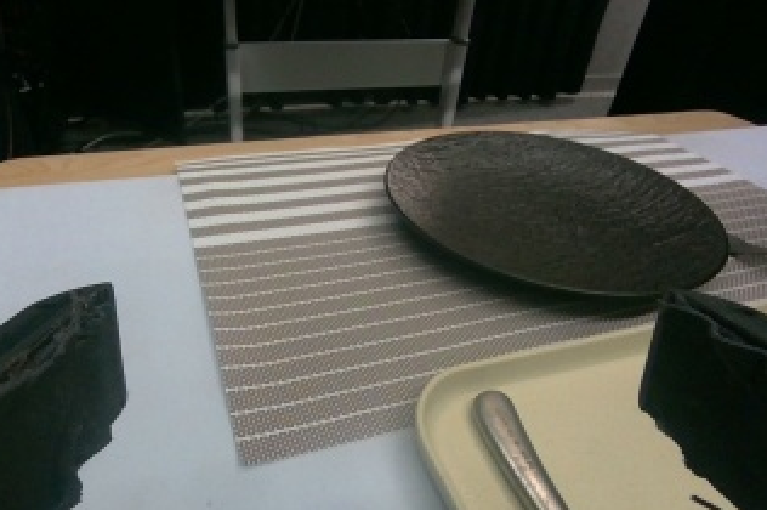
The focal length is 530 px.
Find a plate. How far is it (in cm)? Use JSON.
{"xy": [559, 214], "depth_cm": 34.7}
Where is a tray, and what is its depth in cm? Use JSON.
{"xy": [569, 382], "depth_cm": 23.6}
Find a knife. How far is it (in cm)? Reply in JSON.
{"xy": [498, 423], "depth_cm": 21.1}
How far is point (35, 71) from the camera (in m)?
1.60
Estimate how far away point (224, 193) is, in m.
0.37
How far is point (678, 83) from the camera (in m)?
1.29
